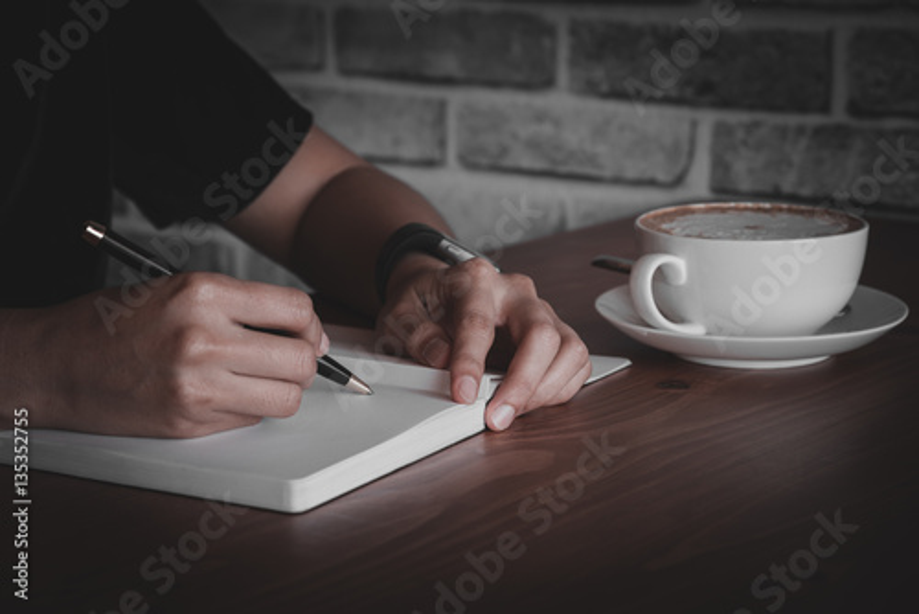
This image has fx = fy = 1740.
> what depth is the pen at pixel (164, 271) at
~77.9 centimeters
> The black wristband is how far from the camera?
~93.3 centimeters
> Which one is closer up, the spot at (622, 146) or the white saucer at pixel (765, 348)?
the white saucer at pixel (765, 348)
